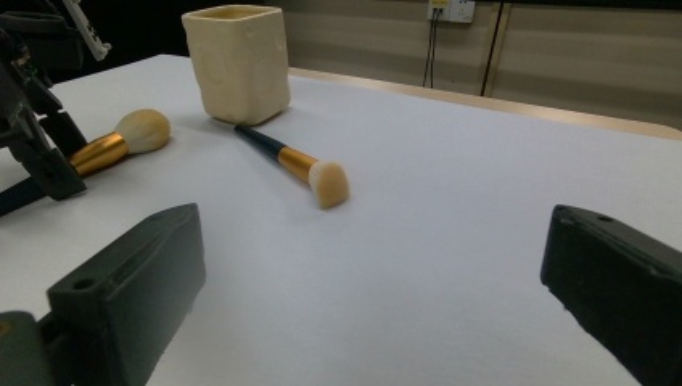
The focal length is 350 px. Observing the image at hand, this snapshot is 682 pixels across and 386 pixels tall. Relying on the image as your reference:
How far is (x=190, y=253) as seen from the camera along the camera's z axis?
8.3cm

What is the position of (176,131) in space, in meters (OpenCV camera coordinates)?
(-0.178, -0.067, 0.378)

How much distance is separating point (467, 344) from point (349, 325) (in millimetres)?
59

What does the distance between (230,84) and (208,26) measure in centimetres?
5.5

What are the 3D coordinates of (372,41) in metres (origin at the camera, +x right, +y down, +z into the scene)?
(0.139, -0.660, 1.520)

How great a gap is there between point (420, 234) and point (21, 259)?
0.260 m

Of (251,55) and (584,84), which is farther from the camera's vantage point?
(584,84)

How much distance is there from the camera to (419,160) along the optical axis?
1.045 feet

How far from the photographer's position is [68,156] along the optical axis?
1.052 ft

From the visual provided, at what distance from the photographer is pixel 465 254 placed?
22.1cm

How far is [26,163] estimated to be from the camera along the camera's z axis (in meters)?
0.249

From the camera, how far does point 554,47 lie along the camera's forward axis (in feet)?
4.115

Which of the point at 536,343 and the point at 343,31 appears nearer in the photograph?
the point at 536,343

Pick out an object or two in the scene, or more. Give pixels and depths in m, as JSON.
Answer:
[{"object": "slim brush", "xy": [298, 168], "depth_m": 0.286}, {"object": "powder brush", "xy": [121, 140], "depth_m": 0.317}, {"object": "cup", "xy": [237, 61], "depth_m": 0.334}]

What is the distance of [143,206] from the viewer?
268mm

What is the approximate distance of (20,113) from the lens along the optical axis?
0.789ft

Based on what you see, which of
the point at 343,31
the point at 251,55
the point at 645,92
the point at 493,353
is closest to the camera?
the point at 493,353

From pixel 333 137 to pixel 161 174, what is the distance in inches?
6.44
